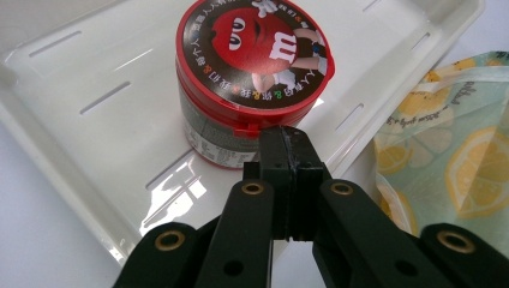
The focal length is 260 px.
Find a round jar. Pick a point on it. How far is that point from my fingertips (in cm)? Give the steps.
Where the fingertips would meet: at (277, 148), depth: about 11.2 cm
Round jar: at (255, 63), depth: about 11.1 cm
Forward = object depth - fingertip depth = 11.1 - 11.2 = -0.1 cm
Right of the fingertips: about -1.0 cm
Down from the fingertips: about -3.7 cm
Total distance = sqrt(forward^2 + right^2 + down^2) = sqrt((-0.1)^2 + (-1.0)^2 + (-3.7)^2) = 3.8 cm
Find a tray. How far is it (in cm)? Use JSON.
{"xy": [90, 115], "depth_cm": 16.1}
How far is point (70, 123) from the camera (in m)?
0.157
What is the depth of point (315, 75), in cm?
10.4
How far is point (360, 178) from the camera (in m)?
0.176
